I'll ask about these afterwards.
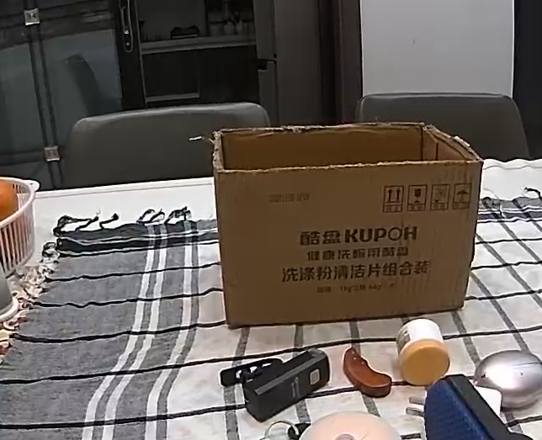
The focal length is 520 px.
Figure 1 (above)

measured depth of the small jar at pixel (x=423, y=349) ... 37.5 cm
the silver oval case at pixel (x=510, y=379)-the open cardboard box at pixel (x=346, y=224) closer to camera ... The silver oval case
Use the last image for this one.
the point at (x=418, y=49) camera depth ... 163.0 cm
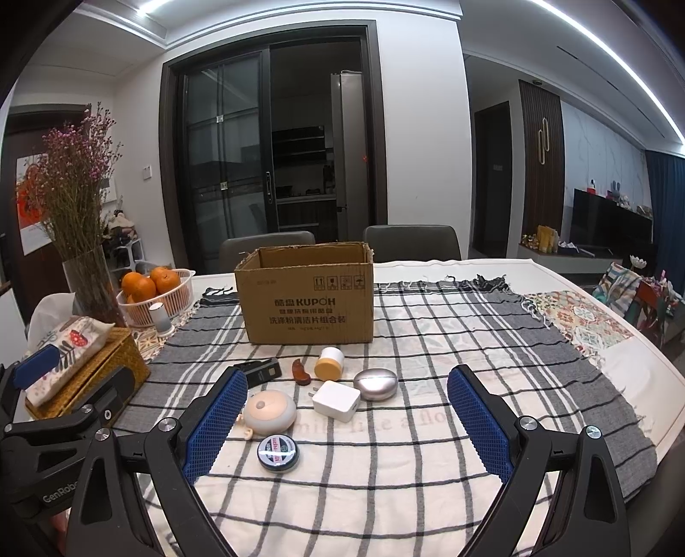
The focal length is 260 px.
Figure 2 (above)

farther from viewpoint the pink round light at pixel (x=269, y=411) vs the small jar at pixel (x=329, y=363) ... The small jar
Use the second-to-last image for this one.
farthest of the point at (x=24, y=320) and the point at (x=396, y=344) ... The point at (x=24, y=320)
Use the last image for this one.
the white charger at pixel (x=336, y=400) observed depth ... 32.0 cm
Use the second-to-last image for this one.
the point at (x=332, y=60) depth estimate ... 173.2 cm
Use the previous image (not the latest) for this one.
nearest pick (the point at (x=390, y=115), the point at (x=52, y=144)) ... The point at (x=390, y=115)
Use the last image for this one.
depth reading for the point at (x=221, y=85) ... 125.6 cm
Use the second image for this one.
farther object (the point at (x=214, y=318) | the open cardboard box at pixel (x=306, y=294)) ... The point at (x=214, y=318)
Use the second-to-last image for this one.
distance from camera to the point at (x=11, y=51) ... 158.2 cm
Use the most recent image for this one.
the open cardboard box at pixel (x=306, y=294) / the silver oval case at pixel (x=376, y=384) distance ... 18.0 cm
